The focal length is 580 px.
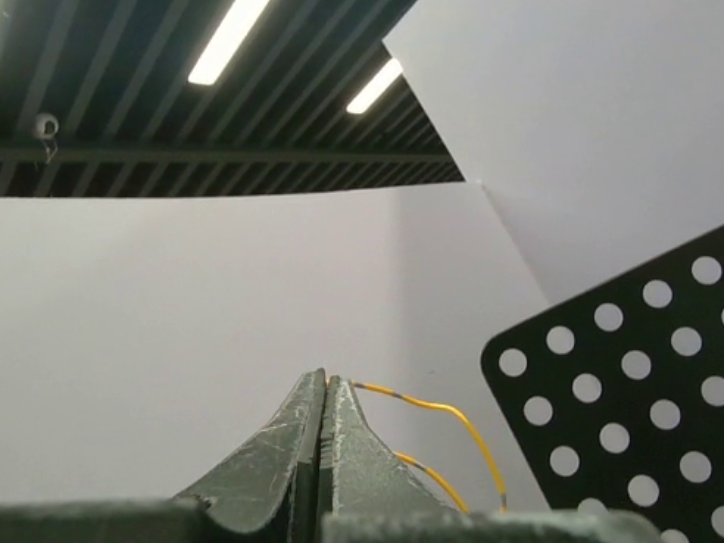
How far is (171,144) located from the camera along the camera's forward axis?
264.2cm

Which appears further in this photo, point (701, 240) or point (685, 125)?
point (685, 125)

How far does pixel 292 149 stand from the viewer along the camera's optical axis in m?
3.07

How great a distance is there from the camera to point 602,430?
45.2cm

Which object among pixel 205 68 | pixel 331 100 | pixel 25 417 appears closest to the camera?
pixel 25 417

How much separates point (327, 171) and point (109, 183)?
46.29 inches

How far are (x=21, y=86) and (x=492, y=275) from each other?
206.6cm

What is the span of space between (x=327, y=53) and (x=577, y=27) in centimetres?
201.4

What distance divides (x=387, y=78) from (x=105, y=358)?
2.71 m

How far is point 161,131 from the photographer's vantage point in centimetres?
257.0

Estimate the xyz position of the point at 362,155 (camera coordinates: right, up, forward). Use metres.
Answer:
(0.003, 0.667, 3.319)

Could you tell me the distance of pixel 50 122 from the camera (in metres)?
2.26

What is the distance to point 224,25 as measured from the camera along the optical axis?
2.09 metres

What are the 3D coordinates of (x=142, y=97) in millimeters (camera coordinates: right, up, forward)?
(-905, 713, 2358)

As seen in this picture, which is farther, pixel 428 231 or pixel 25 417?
pixel 428 231

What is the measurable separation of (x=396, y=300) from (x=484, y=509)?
0.717 ft

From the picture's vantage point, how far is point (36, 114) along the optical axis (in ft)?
7.24

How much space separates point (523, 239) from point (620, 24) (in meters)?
0.30

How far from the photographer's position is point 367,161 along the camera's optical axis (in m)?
3.38

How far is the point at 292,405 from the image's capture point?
11.2cm

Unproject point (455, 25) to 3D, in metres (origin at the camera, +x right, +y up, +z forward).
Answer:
(0.138, 0.362, 0.851)

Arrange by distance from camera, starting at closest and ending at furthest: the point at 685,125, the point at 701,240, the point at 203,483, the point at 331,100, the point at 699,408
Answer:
the point at 203,483, the point at 699,408, the point at 701,240, the point at 685,125, the point at 331,100
